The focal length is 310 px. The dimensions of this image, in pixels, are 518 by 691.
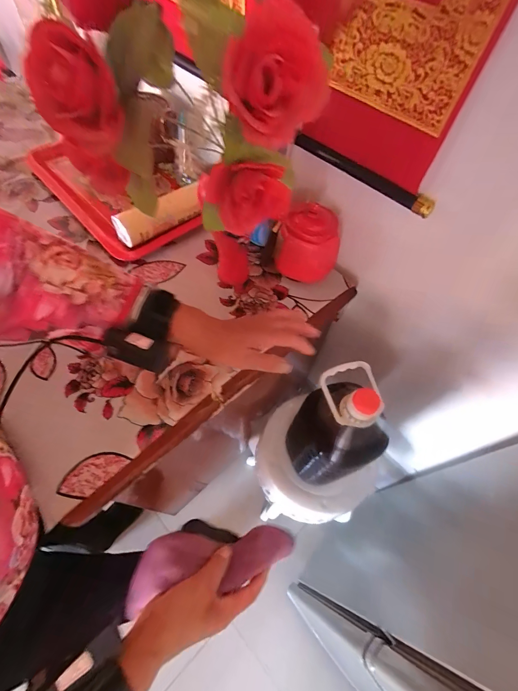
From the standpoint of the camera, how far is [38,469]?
0.397m

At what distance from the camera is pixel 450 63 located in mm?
324

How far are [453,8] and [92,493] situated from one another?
0.643 meters

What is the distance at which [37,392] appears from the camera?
451mm

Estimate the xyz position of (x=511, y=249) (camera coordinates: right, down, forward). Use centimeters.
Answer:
(33.6, -12.8, 41.6)

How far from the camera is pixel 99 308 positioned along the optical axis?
1.069 ft

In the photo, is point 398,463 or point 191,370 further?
point 398,463

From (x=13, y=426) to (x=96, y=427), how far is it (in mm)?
108

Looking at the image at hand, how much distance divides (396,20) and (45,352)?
0.614 m

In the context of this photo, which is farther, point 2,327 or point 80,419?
point 80,419

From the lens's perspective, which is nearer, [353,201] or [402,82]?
[402,82]

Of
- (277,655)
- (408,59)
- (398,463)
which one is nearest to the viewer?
(408,59)

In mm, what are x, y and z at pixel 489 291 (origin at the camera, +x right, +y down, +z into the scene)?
(343, -81, 465)

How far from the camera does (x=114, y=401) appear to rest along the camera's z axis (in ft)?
1.480

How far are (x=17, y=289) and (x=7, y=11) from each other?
57.63 inches

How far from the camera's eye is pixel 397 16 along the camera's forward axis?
0.335 metres

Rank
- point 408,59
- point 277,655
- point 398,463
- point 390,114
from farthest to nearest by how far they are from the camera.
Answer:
point 277,655 → point 398,463 → point 390,114 → point 408,59

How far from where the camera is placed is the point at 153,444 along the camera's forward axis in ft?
1.389

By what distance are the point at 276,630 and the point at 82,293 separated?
133.9cm

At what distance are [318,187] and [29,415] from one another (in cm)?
58.3

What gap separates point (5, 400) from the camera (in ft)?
1.430

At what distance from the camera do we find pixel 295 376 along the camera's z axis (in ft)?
3.155

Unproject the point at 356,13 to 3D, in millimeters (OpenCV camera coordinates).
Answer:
(112, -383, 361)
